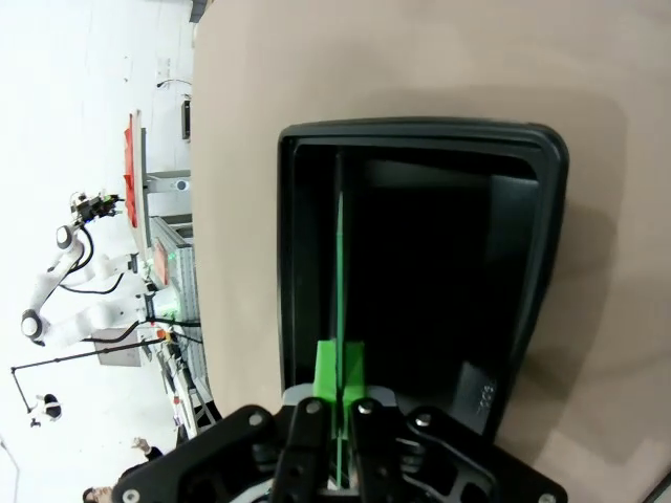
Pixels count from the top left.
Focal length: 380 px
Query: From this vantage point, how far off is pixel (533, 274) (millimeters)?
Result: 89mm
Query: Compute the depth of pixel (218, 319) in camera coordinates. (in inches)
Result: 18.1in
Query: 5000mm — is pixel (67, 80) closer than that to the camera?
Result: yes
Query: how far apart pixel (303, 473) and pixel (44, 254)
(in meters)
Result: 3.192m
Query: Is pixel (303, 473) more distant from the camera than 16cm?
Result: no
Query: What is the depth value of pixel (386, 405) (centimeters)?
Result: 11.0cm
